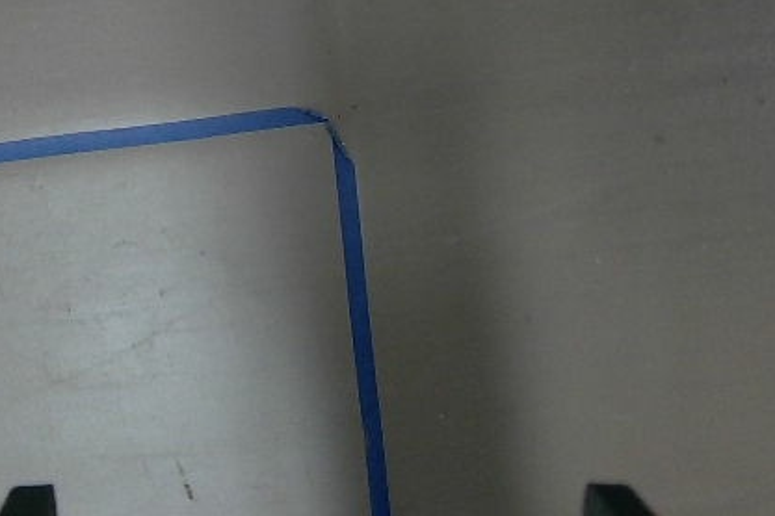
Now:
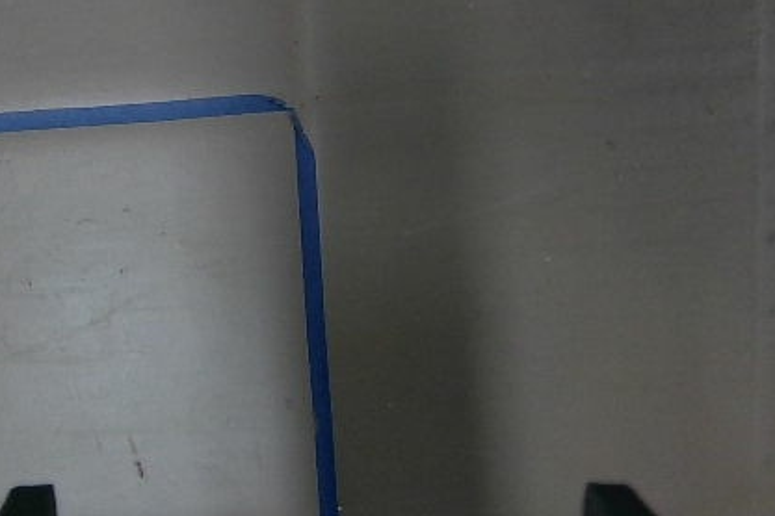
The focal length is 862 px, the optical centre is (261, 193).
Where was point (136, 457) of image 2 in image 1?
[184, 480]
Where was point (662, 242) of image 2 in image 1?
[715, 238]
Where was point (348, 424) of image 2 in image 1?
[399, 437]
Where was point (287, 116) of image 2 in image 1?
[323, 127]
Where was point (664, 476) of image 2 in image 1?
[723, 475]
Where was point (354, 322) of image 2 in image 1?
[400, 334]
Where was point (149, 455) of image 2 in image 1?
[197, 477]
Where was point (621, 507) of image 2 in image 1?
on the gripper
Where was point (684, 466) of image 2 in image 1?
[744, 465]
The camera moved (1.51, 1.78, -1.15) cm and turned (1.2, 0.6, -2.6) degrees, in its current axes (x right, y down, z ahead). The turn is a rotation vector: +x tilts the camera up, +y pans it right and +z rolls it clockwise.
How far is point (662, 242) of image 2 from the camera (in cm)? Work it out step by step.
Same point in image 1: (715, 238)
Lens distortion: small
With the camera's turn undone = (715, 238) rotated by (-1.2, -0.6, 2.6) degrees = (701, 276)
Disparity in x = 701 - 662 = 39 px
Pixels from centre = 701 - 261 = 440 px
Depth = (focal length · move right - pixels from centre · move ahead) / disparity = (862 · 1.51 - 440 · (-1.15)) / 39 = (1301.62 - (-506)) / 39 = 1807.62 / 39 = 46.3 cm
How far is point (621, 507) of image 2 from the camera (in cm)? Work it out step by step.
Same point in image 1: it moves with the camera, so can't triangulate
Depth ≈ 13.4 cm
